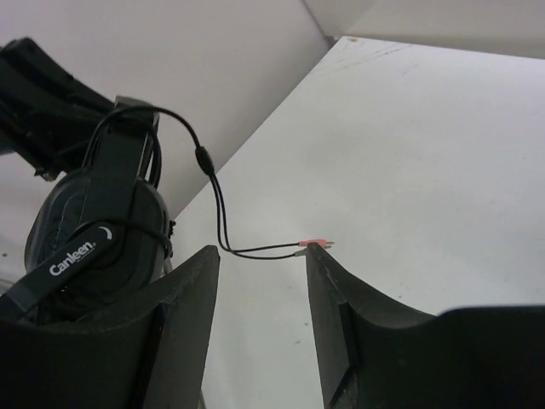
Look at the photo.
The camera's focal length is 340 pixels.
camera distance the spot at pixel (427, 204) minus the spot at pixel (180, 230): -40.1 cm
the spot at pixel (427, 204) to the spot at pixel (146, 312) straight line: 44.3 cm
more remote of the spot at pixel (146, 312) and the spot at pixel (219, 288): the spot at pixel (219, 288)
